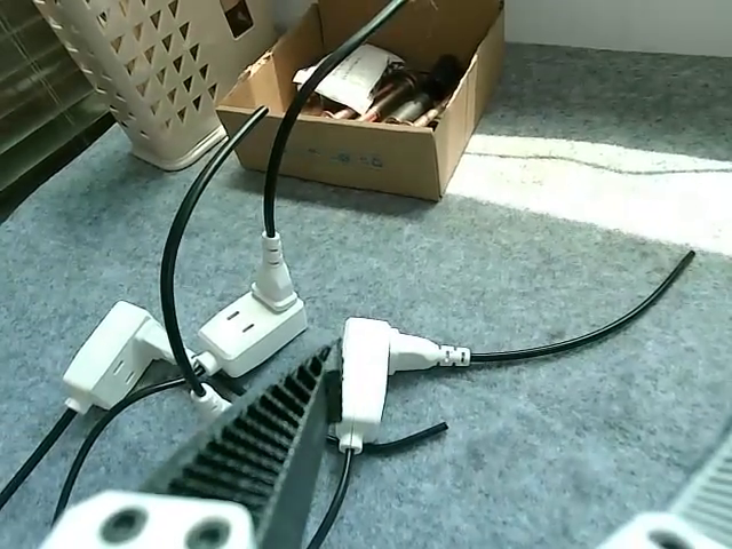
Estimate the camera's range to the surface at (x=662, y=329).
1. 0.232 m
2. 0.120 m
1
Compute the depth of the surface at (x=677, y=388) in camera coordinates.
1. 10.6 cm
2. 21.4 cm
2
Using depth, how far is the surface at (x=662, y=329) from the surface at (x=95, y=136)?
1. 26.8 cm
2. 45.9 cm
2
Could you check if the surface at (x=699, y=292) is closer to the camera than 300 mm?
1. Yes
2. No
1
